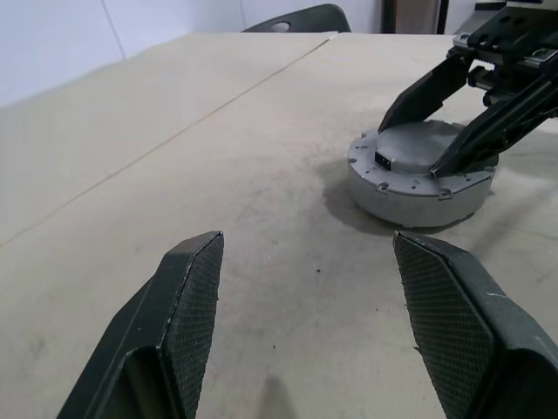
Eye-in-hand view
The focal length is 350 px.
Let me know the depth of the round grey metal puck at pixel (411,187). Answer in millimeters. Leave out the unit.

197

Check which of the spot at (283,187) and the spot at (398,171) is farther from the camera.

spot at (283,187)

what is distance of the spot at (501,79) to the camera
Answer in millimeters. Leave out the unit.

206

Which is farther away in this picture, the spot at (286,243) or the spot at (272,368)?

spot at (286,243)

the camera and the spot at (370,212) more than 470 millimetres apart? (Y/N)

N

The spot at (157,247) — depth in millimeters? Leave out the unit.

237

